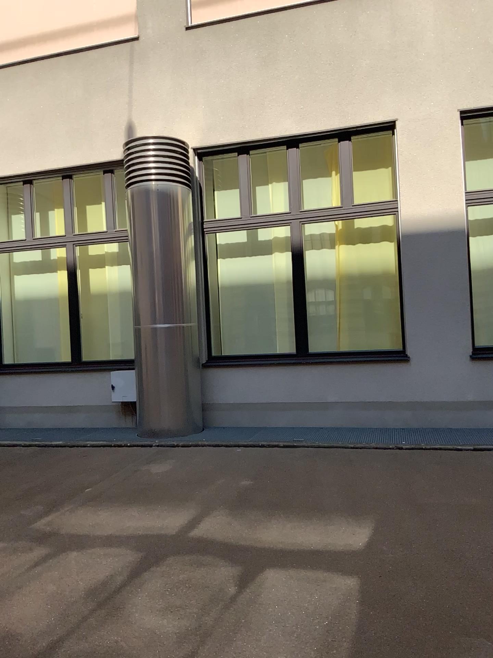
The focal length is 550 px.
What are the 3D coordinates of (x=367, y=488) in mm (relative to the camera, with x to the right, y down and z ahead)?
(948, 1277, 4332)

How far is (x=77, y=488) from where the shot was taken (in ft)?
15.5

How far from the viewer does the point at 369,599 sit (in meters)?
2.70

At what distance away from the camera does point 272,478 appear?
4734mm

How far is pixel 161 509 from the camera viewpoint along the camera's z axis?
4.09 metres

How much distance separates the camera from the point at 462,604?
2.62 metres

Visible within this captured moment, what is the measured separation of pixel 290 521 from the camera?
3727 mm

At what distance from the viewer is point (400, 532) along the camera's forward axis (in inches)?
136

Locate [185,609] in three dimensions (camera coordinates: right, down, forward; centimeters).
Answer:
(-31, 138, 268)

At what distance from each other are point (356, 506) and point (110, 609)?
193 centimetres

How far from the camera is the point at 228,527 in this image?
3684mm

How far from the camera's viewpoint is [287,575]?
2969mm

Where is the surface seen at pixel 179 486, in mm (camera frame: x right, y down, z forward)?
(-573, 1341, 4625)

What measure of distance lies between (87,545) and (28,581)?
49 cm
